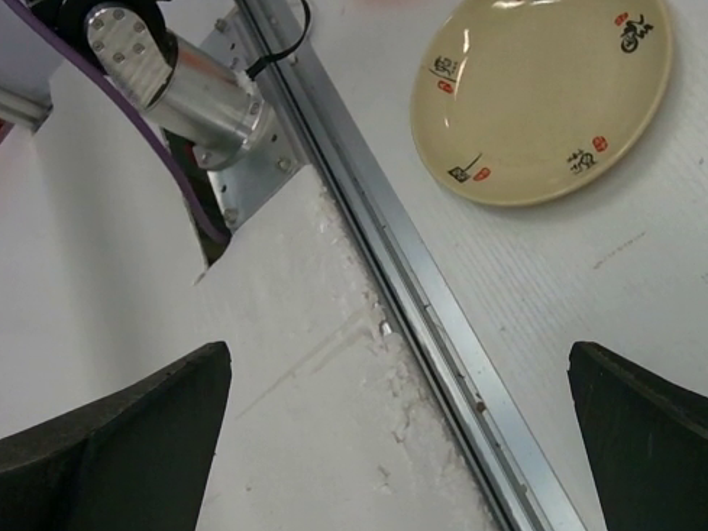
If I'm looking through this camera, how far away is pixel (34,74)? Answer in mm. Answer in JSON.
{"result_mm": 706}

If I'm looking through this camera, how far away is pixel (629,392)? Answer in mm. Answer in JSON.
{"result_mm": 105}

If I'm looking through this camera, how far away is pixel (212,398)? Answer in mm. Answer in JSON.
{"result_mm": 138}

If I'm looking through this camera, how far away is pixel (407,310)? Answer in mm. Answer in JSON.
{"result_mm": 340}

If I'm looking through this camera, how far away is pixel (133,434)? Answer in mm. Answer in JSON.
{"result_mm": 100}

